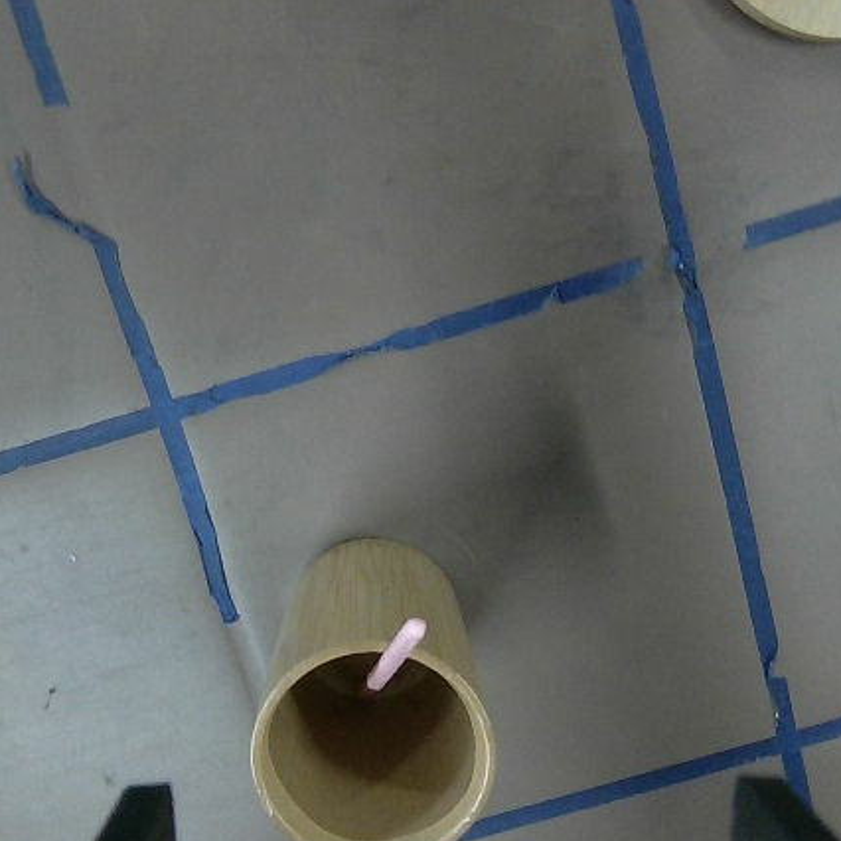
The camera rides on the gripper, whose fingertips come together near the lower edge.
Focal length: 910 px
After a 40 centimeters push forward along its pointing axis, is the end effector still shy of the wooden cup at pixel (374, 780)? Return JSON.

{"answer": false}

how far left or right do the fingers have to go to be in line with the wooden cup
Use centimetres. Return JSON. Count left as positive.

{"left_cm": 1.6}

